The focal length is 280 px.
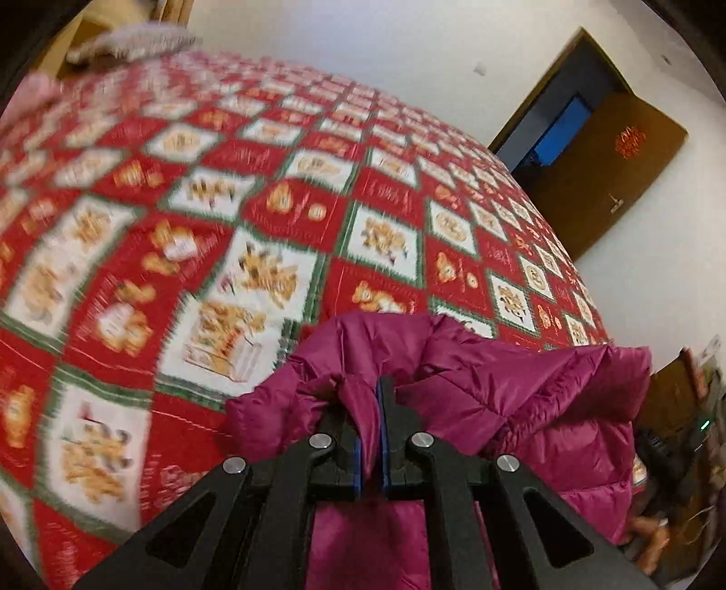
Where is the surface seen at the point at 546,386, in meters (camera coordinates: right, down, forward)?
(0.114, 0.046, 0.146)

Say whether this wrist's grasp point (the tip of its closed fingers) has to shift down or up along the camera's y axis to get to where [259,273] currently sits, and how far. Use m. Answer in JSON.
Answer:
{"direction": "up", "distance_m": 0.064}

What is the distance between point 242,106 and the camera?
0.363 metres

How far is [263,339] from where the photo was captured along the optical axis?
17.1cm

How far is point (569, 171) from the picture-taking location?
6.125 feet

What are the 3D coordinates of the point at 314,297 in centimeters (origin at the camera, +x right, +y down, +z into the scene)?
(-3.9, -1.2, 20.7)

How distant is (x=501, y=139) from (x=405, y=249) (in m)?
2.333

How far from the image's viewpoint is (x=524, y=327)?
0.321 metres

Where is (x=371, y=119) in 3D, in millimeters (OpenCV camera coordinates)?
(12, -462, 553)

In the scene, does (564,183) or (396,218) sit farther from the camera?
(564,183)

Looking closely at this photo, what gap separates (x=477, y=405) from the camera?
13.4cm

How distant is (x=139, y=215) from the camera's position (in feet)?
0.587

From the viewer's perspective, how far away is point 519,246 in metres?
0.467

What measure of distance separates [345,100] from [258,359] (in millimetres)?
743

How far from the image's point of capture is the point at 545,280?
44.1 cm

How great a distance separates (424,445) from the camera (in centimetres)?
7.3

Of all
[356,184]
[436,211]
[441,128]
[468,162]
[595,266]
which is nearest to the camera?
[356,184]

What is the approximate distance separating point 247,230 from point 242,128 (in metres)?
0.245

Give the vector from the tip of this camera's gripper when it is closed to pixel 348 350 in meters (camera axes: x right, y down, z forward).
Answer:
(-0.010, -0.014, 0.027)

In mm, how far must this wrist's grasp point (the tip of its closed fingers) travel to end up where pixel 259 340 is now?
80

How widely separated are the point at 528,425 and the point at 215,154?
399 millimetres

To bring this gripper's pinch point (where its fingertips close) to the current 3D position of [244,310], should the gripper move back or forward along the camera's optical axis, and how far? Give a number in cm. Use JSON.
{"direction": "forward", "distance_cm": 4.6}

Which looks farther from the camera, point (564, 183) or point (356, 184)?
point (564, 183)

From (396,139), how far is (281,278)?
0.489 meters

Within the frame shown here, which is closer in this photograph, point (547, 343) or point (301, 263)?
point (301, 263)

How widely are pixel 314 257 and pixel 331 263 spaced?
0.016 m

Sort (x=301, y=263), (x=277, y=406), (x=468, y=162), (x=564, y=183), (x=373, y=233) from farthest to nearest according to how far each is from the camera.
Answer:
(x=564, y=183) → (x=468, y=162) → (x=373, y=233) → (x=301, y=263) → (x=277, y=406)
